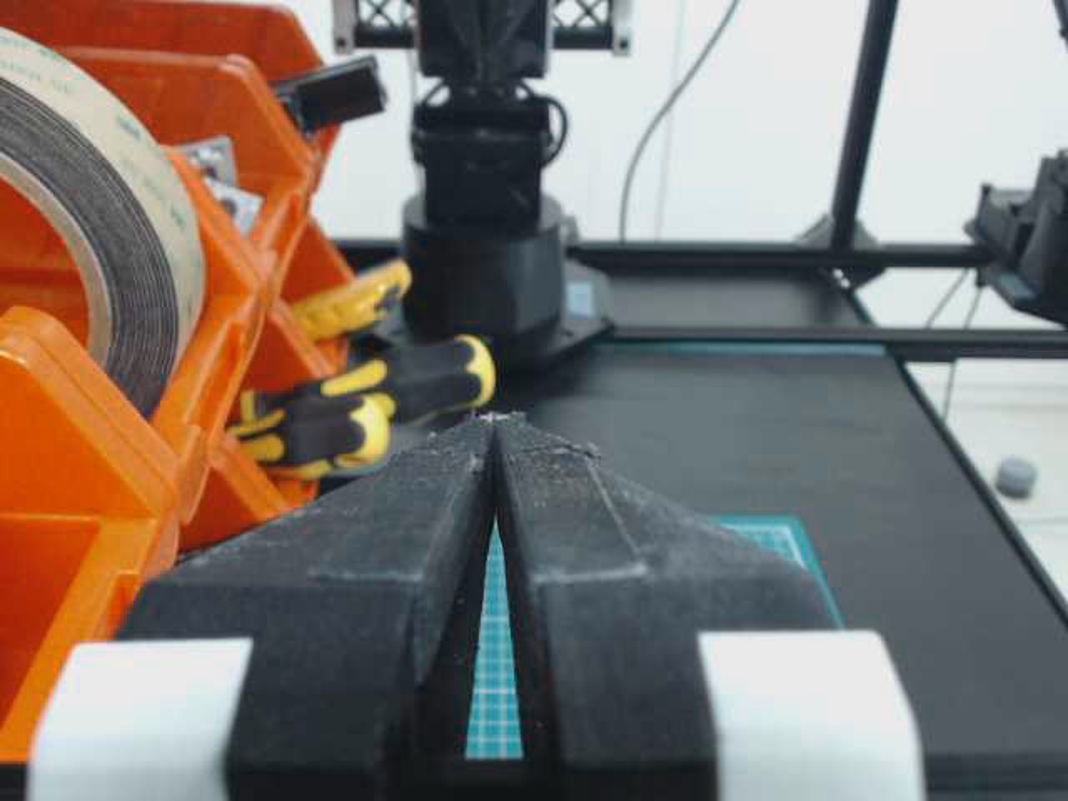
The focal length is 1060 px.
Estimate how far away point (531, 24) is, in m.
0.585
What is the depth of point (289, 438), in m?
0.442
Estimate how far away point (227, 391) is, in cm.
38.0
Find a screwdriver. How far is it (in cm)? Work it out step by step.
Position in the image: (309, 438)
Opposite edges: (248, 455), (385, 417)
Span in pixels = √((385 - 248)² + (455 - 417)²) = 142 px
Real span ≈ 5.9 cm
Depth = focal length · real span / span in pixels = 1060 · 5.9 / 142 = 44.0 cm
